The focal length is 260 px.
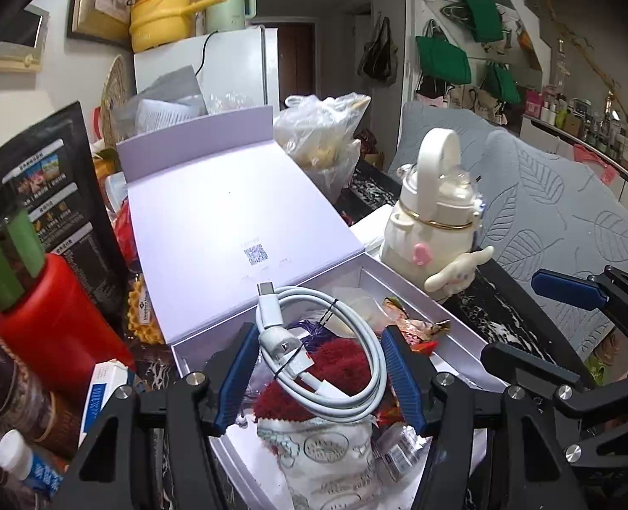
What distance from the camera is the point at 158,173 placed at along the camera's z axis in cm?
27.7

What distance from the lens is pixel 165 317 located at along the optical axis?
0.194m

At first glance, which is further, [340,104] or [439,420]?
[340,104]

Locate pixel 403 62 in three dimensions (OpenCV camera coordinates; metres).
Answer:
(0.643, -1.416, 1.419)

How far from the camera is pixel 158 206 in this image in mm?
252

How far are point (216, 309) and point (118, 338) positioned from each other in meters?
0.128

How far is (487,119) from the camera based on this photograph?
1697 millimetres

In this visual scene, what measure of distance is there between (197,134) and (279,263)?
8.23 inches

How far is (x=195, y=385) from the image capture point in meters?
0.070

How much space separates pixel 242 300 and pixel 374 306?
0.118m

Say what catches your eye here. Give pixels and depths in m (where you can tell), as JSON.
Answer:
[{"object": "printed white pouch", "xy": [332, 460], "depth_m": 0.107}, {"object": "coiled white charging cable", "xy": [340, 355]}, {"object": "open lavender box", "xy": [424, 313], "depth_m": 0.235}]

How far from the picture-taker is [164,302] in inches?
7.90

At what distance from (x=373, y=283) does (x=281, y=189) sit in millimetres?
154

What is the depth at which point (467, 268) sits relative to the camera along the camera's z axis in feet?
0.708

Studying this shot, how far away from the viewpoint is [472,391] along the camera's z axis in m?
0.063

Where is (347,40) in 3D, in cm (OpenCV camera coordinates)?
(37.1, -245.8, 217.9)

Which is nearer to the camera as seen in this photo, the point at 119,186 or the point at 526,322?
the point at 526,322

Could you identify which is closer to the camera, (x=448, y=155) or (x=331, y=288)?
(x=448, y=155)
